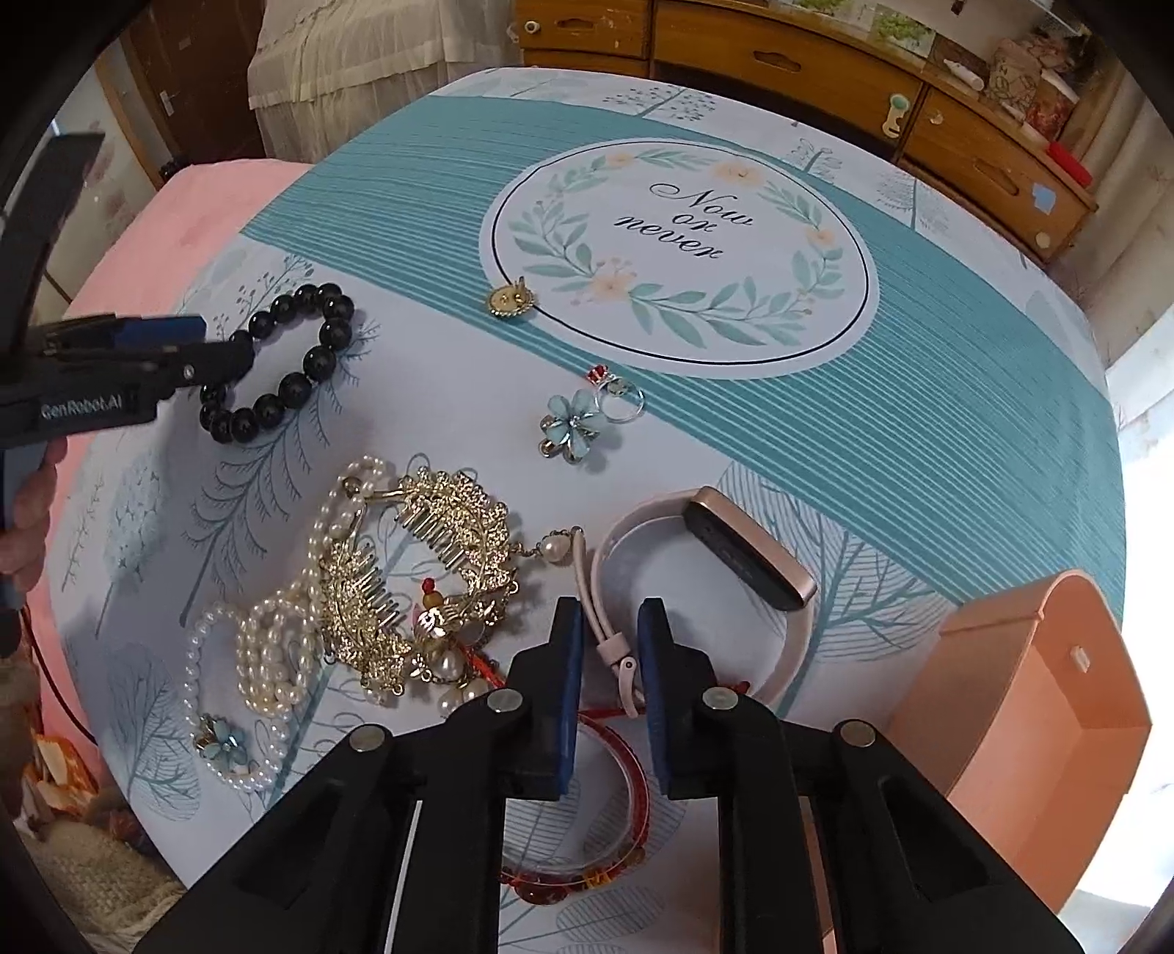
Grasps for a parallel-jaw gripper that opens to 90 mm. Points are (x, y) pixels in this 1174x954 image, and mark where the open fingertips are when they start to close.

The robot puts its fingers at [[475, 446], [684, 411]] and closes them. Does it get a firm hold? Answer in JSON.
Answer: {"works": false, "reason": "misses"}

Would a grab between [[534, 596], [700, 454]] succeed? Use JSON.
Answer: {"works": false, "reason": "slips"}

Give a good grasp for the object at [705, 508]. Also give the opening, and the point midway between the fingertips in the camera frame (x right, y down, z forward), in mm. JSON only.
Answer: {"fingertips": [[720, 609], [754, 503]], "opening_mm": 35, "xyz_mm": [39, 15, 130]}

